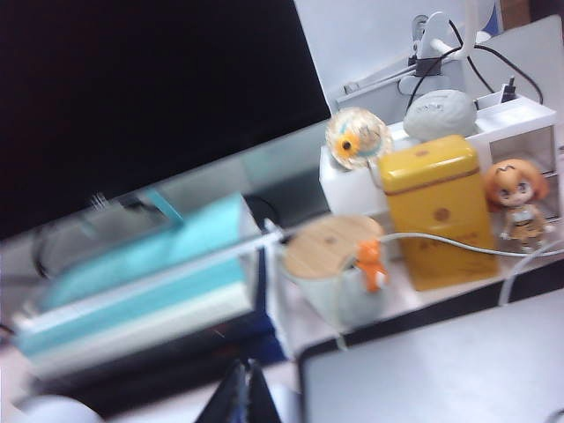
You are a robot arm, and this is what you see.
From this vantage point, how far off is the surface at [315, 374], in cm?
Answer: 33.2 centimetres
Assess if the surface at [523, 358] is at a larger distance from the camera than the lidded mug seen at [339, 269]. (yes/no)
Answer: no
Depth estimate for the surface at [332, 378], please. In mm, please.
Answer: 323 millimetres
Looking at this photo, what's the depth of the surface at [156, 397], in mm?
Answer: 406 millimetres
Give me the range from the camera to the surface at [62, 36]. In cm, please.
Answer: 36.0 centimetres
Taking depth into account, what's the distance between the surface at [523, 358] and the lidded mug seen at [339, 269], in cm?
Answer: 15.0 centimetres
